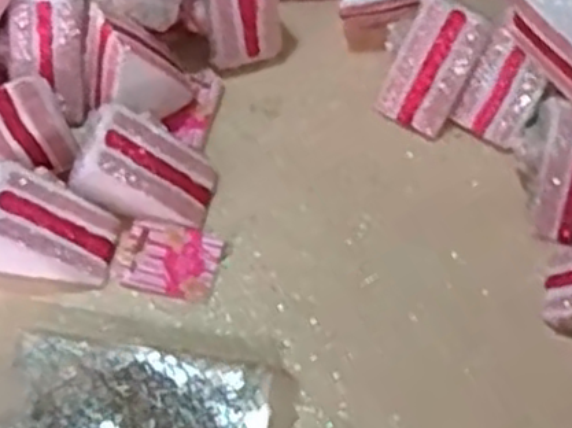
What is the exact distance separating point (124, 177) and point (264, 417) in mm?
176

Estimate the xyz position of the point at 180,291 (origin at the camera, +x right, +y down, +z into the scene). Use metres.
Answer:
(-0.069, 0.050, 0.617)

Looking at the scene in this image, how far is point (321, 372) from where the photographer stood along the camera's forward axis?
1.971 ft

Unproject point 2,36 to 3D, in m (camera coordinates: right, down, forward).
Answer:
(-0.205, -0.128, 0.669)

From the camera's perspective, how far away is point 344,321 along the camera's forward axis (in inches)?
24.54

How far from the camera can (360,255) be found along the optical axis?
2.116ft

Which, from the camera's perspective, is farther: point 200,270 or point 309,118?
point 309,118

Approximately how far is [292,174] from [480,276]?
5.87 inches

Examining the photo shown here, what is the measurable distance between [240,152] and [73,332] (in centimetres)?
17.4

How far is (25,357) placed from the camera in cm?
59.5

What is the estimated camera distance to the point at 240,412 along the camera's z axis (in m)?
0.58

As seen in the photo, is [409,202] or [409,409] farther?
[409,202]

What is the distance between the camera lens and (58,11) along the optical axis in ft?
2.18

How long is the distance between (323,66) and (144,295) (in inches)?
8.86

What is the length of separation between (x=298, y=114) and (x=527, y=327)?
0.22 metres

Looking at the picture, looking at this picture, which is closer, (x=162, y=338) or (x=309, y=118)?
(x=162, y=338)

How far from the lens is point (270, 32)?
0.69m

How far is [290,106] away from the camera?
0.70m

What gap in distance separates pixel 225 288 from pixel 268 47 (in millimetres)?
191

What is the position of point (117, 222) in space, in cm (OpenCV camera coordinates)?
(-11.4, 0.6, 63.8)

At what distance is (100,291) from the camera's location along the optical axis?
61.8cm
